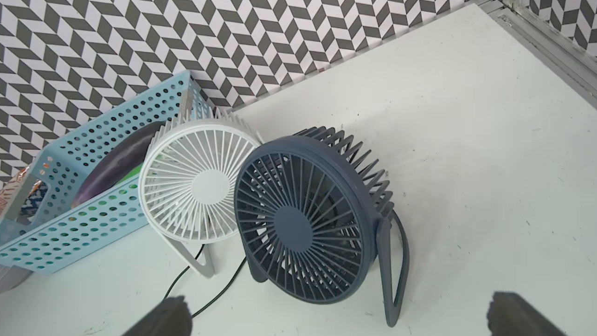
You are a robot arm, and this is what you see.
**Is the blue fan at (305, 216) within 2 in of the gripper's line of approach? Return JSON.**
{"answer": false}

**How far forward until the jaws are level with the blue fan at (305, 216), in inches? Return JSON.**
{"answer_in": 4.6}

